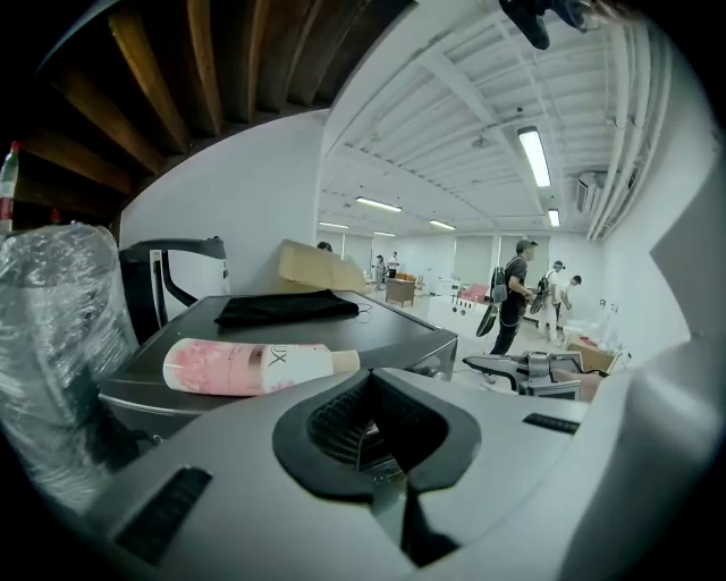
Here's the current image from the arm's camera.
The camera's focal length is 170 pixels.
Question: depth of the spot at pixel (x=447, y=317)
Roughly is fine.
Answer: 3.3 m

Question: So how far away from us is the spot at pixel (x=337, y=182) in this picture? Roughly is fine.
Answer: 3.2 m

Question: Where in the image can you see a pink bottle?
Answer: (x=244, y=367)

